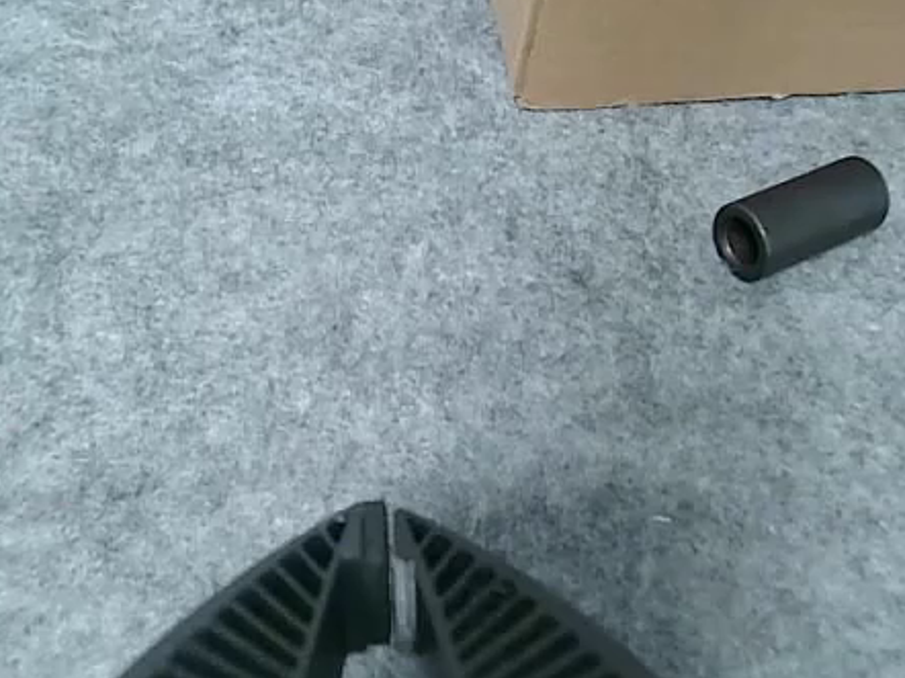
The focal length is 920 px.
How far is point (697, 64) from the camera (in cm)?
21.6
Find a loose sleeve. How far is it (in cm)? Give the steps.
Location: (801, 218)
Edge pixels: (787, 182), (816, 254)
Apparent size = sqrt((816 - 787)^2 + (254 - 182)^2) = 78 px
Actual size ≈ 1.7 cm
Distance = focal length * actual size / apparent size = 920 * 1.7 / 78 = 20.1 cm
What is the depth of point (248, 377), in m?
0.189
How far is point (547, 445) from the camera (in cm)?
18.8
